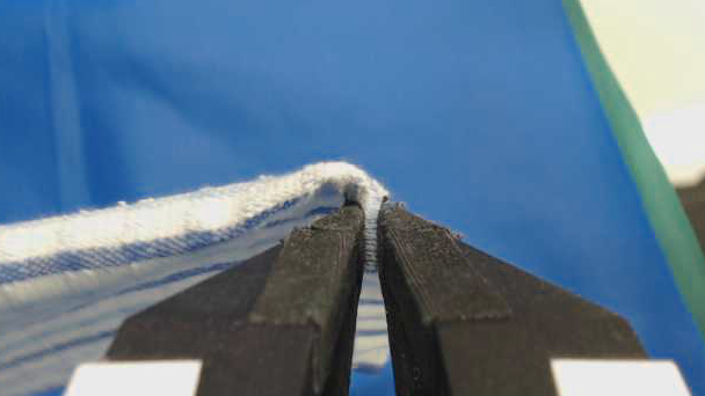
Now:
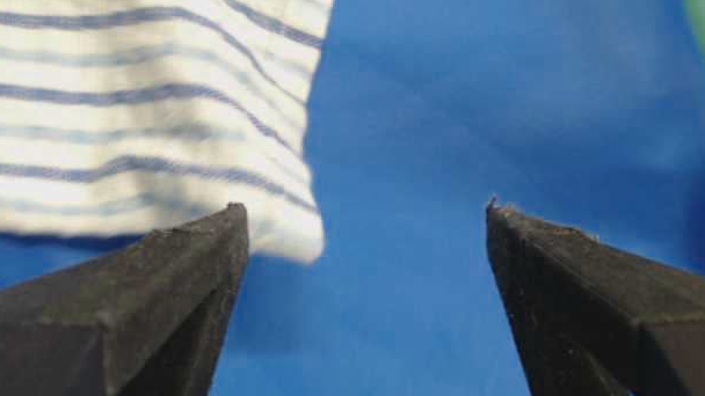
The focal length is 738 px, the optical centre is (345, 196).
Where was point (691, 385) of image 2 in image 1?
on the gripper
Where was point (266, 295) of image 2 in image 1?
out of view
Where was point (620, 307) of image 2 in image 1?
on the gripper
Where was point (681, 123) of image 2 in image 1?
[694, 376]
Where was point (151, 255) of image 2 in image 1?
on the gripper
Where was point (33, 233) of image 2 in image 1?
out of view
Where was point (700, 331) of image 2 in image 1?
on the gripper
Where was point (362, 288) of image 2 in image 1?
out of view
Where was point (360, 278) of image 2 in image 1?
out of view
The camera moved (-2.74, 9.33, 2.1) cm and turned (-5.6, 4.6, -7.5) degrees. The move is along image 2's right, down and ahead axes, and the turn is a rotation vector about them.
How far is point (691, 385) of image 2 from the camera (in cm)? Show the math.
Match in image 1: it moves with the camera, so can't triangulate
Estimated depth ≈ 7.3 cm
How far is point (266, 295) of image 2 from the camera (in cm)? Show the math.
Match in image 1: out of view, so can't triangulate
Estimated depth ≈ 25.3 cm
